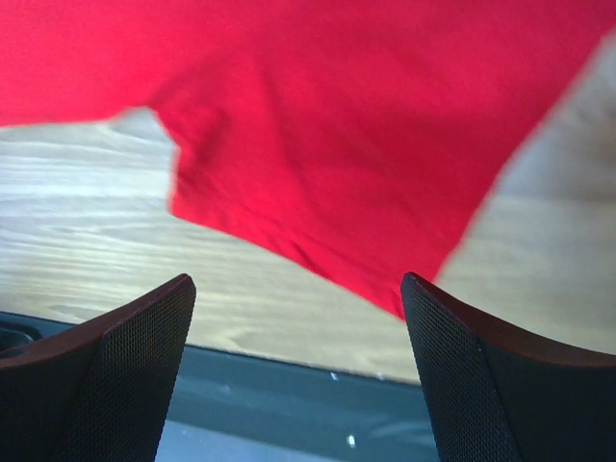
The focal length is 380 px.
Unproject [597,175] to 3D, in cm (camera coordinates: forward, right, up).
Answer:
(16.2, 12.4, 2.5)

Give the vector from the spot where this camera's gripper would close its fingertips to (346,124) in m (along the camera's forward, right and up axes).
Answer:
(0.030, 0.023, 0.071)

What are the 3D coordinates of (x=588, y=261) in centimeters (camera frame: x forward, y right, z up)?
(18.4, 13.7, -1.4)

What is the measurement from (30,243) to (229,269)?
0.588 ft

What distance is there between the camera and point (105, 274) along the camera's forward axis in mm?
298

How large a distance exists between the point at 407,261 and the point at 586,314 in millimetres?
98

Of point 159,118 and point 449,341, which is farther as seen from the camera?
point 159,118

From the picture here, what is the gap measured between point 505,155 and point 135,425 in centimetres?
17.3

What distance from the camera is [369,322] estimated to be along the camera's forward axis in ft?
0.811

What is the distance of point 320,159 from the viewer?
0.629ft

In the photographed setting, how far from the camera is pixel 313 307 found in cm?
25.3

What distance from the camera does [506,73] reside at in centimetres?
15.0

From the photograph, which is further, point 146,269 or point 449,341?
point 146,269

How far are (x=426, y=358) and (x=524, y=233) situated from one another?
0.103 metres

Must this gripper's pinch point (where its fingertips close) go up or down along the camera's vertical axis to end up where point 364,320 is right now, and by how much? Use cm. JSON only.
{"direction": "down", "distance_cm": 3.8}

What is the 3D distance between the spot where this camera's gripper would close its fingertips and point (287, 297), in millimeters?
109

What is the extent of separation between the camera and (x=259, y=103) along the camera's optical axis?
0.184 metres

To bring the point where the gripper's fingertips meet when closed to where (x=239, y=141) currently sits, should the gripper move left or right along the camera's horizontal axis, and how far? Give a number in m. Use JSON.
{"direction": "left", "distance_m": 0.031}

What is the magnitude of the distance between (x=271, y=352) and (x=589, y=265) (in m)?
0.214

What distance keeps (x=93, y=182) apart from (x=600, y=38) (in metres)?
0.274

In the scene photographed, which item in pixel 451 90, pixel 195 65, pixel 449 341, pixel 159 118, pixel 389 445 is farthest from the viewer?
pixel 389 445

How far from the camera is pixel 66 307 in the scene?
0.341m

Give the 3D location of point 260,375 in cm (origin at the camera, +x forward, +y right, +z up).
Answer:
(31.3, -4.2, -11.9)

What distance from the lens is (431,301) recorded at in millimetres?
114

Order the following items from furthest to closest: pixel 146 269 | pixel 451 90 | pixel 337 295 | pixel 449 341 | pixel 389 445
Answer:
pixel 389 445 → pixel 146 269 → pixel 337 295 → pixel 451 90 → pixel 449 341

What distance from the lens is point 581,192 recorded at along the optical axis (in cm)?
16.7

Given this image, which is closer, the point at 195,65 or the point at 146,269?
the point at 195,65
